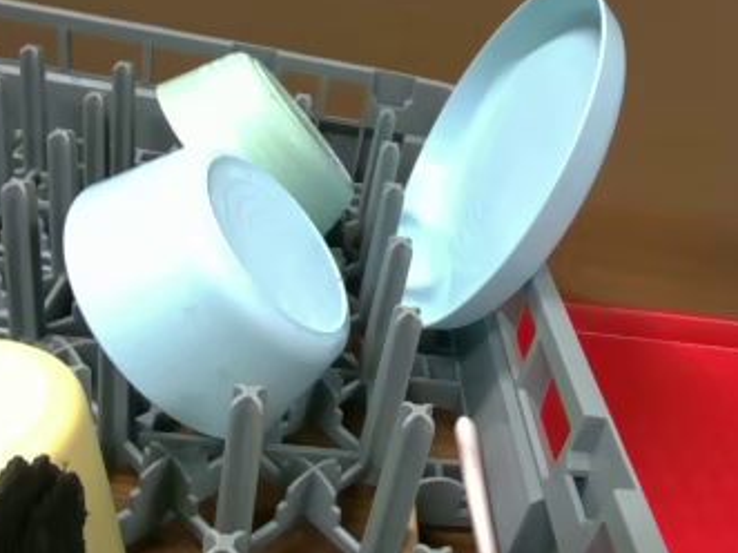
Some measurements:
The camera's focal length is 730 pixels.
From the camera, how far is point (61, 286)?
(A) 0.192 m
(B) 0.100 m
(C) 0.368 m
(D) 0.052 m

C

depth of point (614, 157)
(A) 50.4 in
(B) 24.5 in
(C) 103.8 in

B

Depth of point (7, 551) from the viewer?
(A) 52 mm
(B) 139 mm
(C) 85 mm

C

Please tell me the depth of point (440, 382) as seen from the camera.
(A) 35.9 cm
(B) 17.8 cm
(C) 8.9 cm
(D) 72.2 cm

A

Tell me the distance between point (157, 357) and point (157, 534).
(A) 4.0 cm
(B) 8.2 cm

B

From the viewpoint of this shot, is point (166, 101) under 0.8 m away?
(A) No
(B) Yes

B

